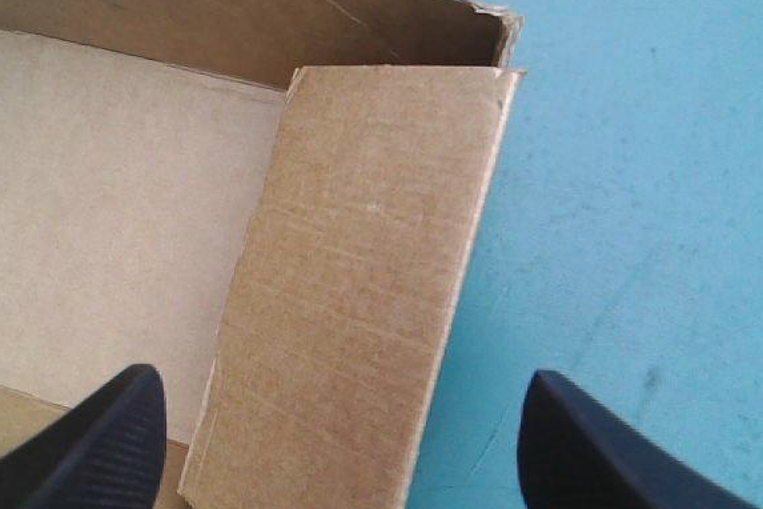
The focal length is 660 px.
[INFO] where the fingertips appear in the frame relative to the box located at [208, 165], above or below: below
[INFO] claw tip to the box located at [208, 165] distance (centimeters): 22.0
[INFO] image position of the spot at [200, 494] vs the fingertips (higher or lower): lower
